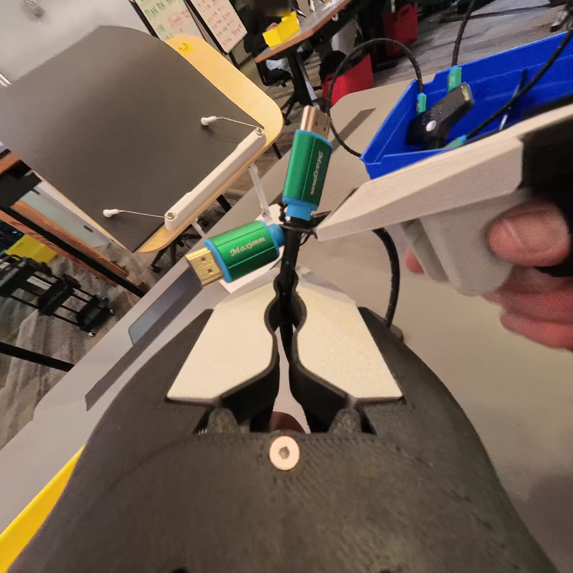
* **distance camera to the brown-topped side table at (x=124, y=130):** 366 millimeters
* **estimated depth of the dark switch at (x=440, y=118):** 354 millimeters
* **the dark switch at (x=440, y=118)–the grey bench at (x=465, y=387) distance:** 372 millimeters
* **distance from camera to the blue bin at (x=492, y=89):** 358 millimeters
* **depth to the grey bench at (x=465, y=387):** 226 millimeters
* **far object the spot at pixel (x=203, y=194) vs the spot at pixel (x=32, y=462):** The spot at pixel (x=32, y=462)
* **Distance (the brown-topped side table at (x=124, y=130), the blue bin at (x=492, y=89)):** 557 millimeters
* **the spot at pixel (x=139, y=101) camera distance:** 378 millimeters
